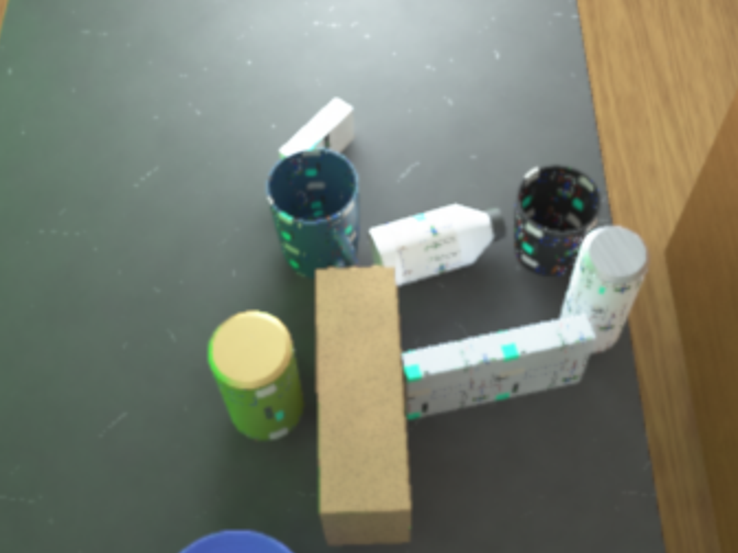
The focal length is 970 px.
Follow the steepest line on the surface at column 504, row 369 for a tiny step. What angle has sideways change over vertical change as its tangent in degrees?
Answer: 1 deg
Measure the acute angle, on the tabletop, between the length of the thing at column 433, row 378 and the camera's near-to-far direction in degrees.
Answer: 80 deg
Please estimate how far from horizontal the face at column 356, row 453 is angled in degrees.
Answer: 0 deg
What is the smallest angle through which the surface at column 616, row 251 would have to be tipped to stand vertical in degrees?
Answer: 90 deg
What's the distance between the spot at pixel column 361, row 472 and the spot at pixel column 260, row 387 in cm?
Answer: 10.1 cm
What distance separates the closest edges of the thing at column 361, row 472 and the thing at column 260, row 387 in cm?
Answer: 1.8 cm
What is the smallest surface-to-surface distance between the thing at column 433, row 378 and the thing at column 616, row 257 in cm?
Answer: 1.0 cm
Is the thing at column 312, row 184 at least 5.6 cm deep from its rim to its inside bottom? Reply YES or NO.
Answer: YES
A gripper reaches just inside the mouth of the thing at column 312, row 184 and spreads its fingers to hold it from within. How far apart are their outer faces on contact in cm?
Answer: 7.9 cm
